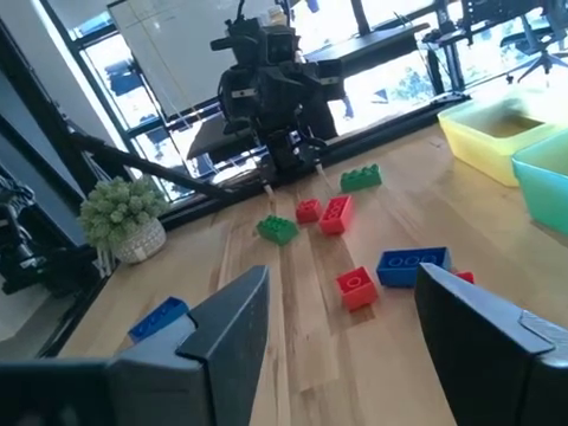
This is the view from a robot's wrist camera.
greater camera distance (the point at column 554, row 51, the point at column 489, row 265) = the point at column 554, row 51
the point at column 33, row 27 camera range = 2.97 metres
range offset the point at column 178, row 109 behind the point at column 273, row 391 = 2.93 metres
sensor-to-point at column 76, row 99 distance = 3.13 metres
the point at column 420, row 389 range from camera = 0.26 metres
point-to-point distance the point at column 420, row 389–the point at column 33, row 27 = 3.66 metres
